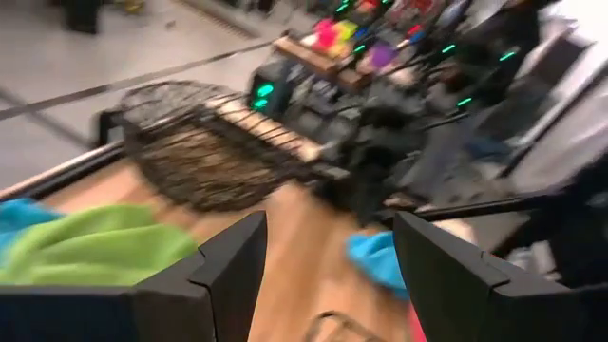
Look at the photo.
I need to move sideways to line up with the green towel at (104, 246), and the move is 23.8 cm to the left.
Counting only the direction the gripper points, the green towel is ahead of the jaw tips by 19.8 cm.
